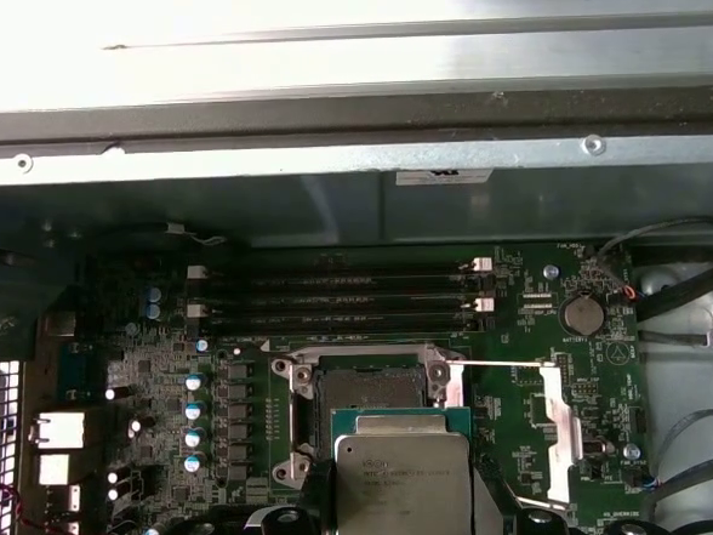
Prompt: What's the camera-distance offset of the cpu cover at (562, 432) beyond pixel (308, 147)? No need to be exact. Spell it out.
Response: three inches

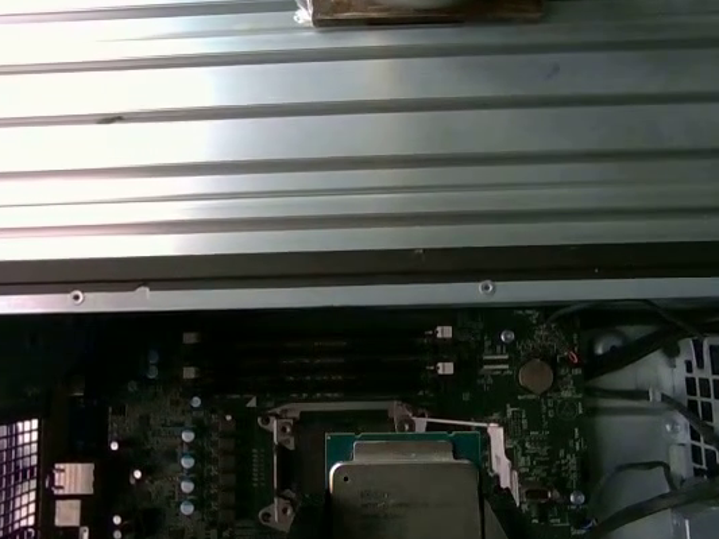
Prompt: What's the camera-distance offset of pixel (235, 503) beyond the cpu at (402, 519)? No need to be exact. Spell it out.
Response: seven inches

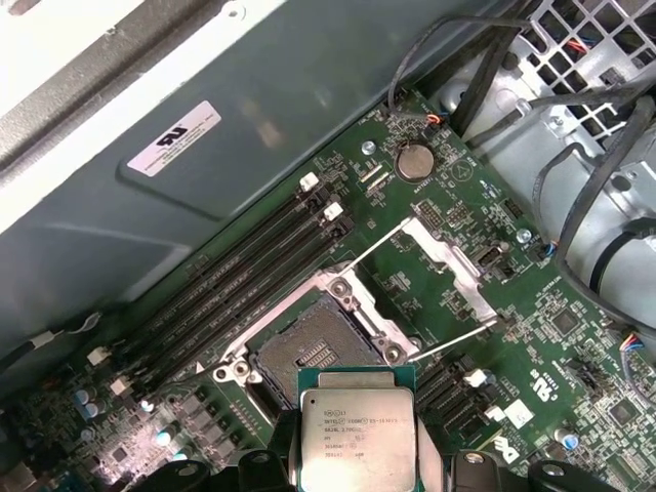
Prompt: What's the camera-distance offset of the case wall at (309, 114) beyond pixel (63, 99)? No need to be exact. Spell it out.
Response: four inches

